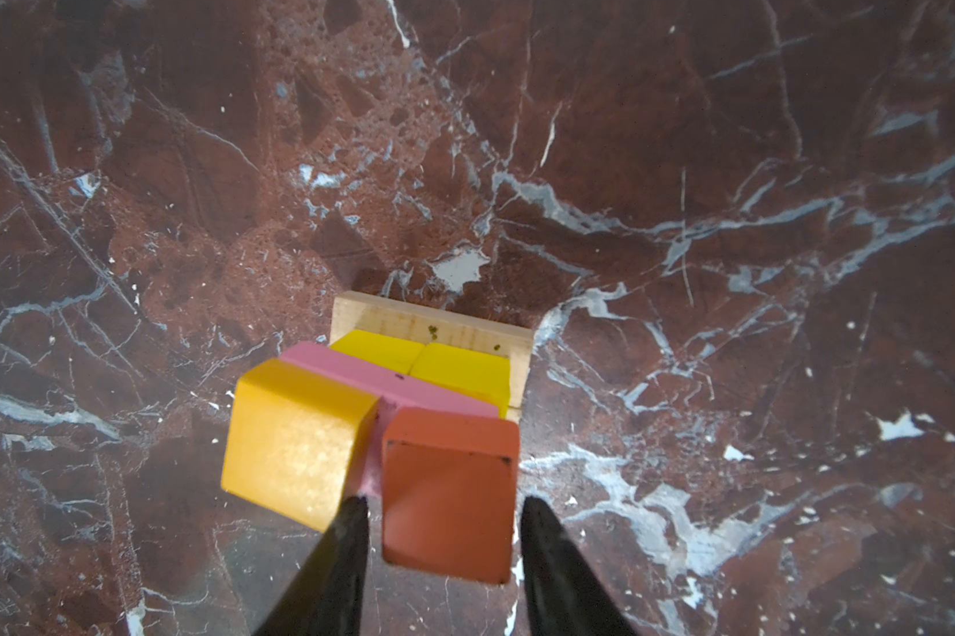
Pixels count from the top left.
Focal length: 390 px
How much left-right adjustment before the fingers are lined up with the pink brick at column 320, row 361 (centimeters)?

Left by 3.1 cm.

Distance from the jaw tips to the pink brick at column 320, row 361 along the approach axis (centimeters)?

~2.6 cm.

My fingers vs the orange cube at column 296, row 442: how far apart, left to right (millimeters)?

Left by 31 mm.

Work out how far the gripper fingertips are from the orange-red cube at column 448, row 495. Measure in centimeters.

~1.7 cm.

